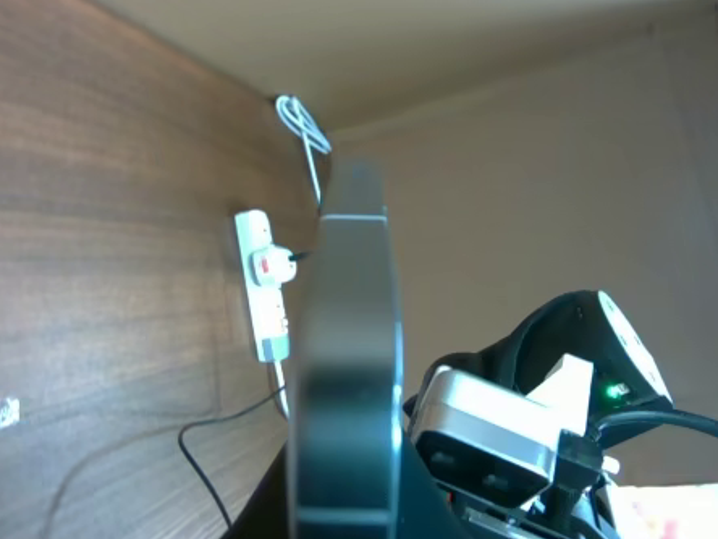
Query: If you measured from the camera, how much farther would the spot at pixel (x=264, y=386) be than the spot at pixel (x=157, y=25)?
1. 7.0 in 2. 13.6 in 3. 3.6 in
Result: 3
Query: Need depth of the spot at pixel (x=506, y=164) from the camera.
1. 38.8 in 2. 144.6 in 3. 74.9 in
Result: 1
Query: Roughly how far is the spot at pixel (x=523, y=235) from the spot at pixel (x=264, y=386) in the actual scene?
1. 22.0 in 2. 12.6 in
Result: 1
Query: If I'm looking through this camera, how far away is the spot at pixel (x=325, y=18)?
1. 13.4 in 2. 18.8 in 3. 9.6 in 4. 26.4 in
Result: 4
